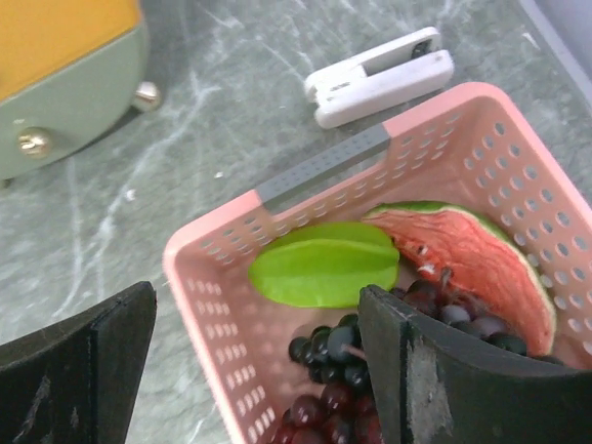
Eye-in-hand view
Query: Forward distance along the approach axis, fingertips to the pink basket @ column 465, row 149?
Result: Approx. 0.133 m.
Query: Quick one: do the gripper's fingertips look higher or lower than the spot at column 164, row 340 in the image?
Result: In the image, the gripper's fingertips appear higher than the spot at column 164, row 340.
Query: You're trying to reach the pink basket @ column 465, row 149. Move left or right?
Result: From what I can see, right.
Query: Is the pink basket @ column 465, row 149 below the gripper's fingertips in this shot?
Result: No.
